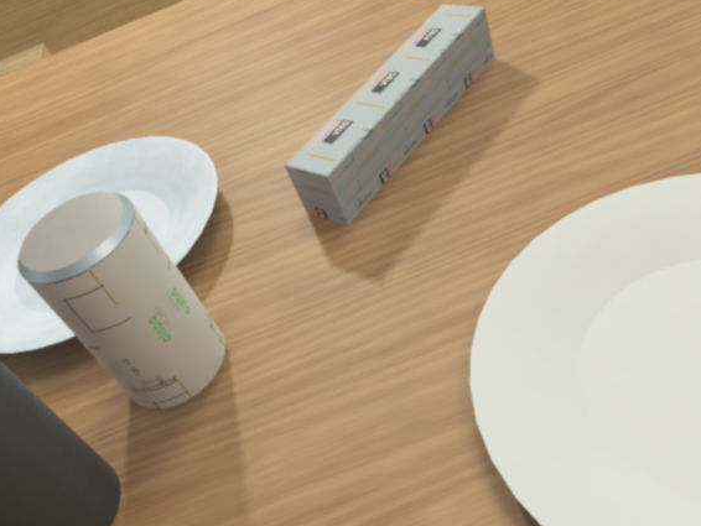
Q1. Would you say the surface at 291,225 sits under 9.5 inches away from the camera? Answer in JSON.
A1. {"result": false}

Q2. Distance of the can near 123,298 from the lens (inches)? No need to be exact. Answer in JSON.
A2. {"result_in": 15}

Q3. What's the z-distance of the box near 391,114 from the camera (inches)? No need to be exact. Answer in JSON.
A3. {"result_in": 20}

